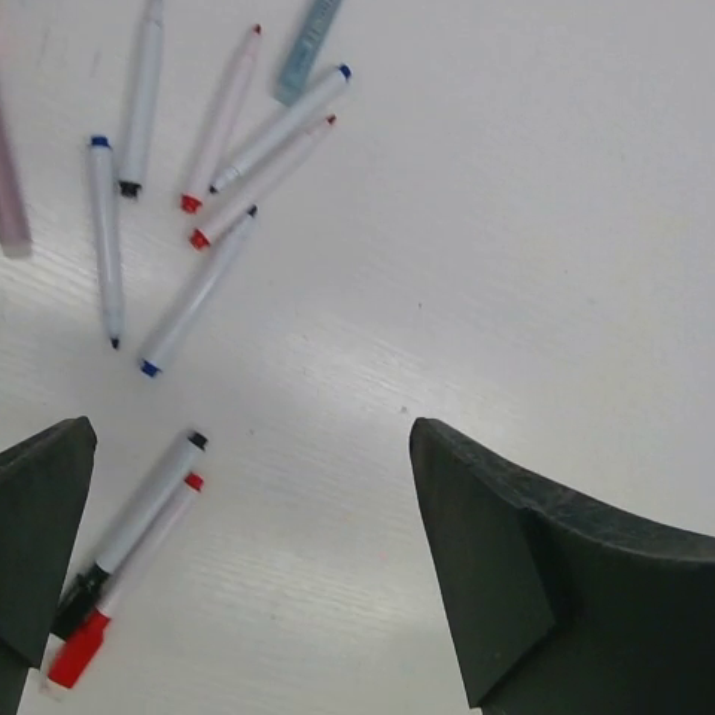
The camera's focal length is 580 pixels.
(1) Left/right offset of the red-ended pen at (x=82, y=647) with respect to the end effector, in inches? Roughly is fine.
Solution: Left 3 inches
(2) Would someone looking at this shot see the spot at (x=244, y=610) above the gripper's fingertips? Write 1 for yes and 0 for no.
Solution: 0
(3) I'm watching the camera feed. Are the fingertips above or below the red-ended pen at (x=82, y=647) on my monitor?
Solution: Above
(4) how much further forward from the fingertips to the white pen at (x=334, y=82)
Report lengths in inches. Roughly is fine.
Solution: 7 inches
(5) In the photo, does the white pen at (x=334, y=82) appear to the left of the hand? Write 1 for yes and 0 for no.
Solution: 0
